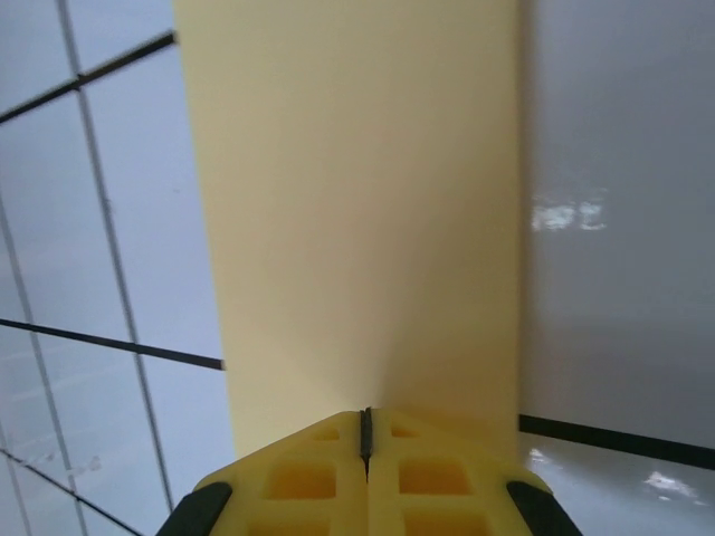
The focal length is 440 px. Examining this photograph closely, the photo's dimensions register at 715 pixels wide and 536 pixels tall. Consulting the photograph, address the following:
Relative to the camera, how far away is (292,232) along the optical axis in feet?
0.38

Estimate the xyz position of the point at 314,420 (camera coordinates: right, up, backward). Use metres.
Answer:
(-0.012, -0.043, -0.127)

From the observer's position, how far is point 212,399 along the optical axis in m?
0.15

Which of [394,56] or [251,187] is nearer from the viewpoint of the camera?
[394,56]

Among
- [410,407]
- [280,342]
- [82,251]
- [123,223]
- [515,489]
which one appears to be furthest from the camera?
[82,251]

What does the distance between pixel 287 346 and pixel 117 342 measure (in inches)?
3.82

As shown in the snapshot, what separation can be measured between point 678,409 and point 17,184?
255mm

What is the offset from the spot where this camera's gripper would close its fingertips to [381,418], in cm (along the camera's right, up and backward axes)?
(0.3, 0.7, 0.9)

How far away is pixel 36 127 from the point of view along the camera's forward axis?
0.589 feet

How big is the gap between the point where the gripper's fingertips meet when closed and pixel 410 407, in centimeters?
1.8

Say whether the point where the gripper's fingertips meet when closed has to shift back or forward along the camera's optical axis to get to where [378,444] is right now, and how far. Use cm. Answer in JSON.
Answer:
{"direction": "back", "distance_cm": 1.9}

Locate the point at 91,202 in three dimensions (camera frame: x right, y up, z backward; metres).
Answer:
(-0.103, 0.027, -0.169)

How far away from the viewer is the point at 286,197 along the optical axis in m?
0.11

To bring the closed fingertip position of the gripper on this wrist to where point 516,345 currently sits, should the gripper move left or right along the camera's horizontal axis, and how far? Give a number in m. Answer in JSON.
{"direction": "right", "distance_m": 0.030}

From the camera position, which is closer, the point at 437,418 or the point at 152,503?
the point at 437,418

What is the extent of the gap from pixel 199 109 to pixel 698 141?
4.57 inches

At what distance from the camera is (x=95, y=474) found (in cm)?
22.5

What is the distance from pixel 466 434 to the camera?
0.10m

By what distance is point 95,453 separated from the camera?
220 mm

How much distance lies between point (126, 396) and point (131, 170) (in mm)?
99

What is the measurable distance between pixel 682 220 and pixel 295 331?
3.57 inches

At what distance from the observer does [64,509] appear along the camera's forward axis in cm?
26.5

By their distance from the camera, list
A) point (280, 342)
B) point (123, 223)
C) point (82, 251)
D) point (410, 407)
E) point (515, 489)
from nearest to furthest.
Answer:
point (515, 489) → point (410, 407) → point (280, 342) → point (123, 223) → point (82, 251)

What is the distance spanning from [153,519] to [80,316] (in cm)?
9.9

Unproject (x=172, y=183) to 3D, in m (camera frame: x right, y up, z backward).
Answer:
(-0.058, 0.028, -0.139)

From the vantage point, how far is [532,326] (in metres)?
0.09

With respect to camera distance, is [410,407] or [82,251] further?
[82,251]
